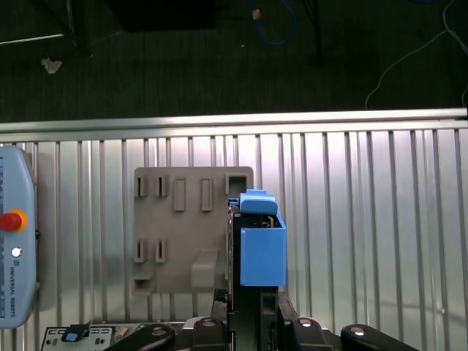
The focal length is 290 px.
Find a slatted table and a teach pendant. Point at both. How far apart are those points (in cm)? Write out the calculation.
Slatted table: pixel (365, 219), depth ≈ 50.9 cm
Teach pendant: pixel (14, 241), depth ≈ 46.2 cm
Offset across the image ≈ 58.9 cm
Depth offset = 50.9 - 46.2 = 4.7 cm
Total distance = √(offset across the image² + depth offset²) = √(58.9² + 4.7²) = 59.1 cm
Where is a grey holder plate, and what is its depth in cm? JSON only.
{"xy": [183, 227], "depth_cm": 49.6}
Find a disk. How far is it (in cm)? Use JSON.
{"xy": [259, 247], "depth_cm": 11.9}
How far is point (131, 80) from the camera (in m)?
1.323
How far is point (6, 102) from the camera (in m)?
1.317
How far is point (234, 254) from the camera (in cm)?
12.5
